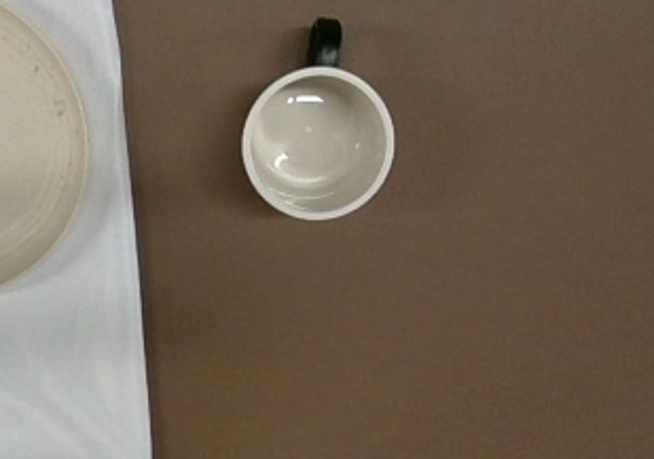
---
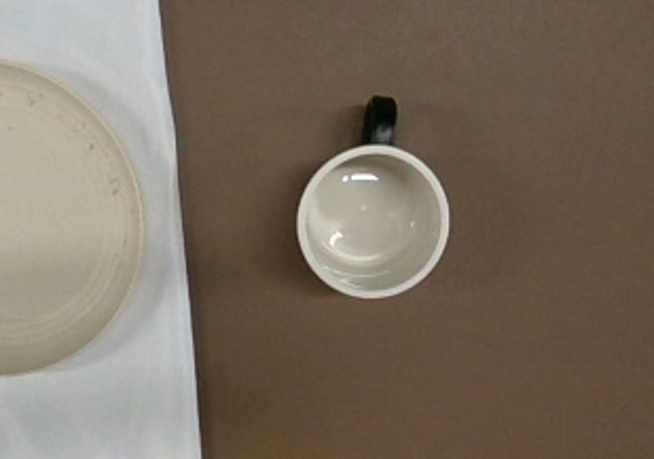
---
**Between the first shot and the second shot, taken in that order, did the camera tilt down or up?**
up

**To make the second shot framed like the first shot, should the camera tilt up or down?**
down

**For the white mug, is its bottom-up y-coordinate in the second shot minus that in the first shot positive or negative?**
negative

